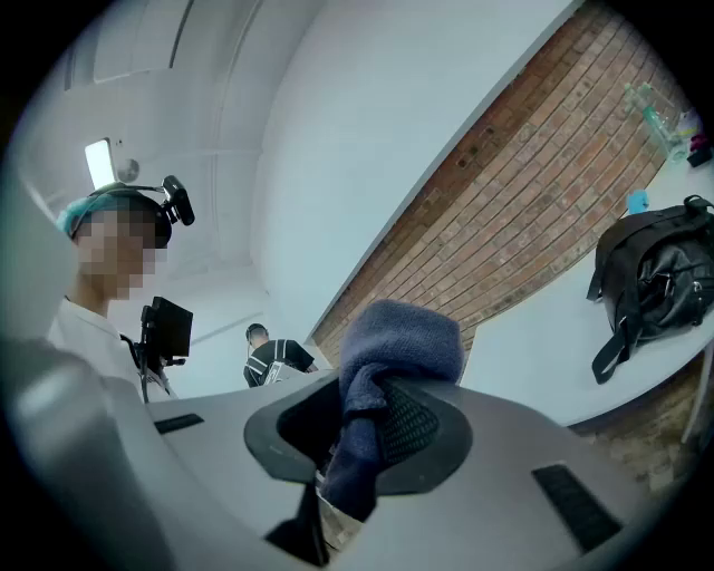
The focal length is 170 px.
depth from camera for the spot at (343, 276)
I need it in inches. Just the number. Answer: 43.8
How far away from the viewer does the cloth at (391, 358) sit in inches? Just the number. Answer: 3.4
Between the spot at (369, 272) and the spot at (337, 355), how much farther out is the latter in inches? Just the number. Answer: 29.8
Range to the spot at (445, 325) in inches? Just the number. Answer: 3.7
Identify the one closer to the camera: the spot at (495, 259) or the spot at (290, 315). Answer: spot at (495, 259)
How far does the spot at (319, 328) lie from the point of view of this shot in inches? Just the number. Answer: 77.0
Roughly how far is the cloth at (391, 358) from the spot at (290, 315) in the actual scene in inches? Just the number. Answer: 84.7
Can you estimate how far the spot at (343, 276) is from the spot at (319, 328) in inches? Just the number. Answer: 42.8
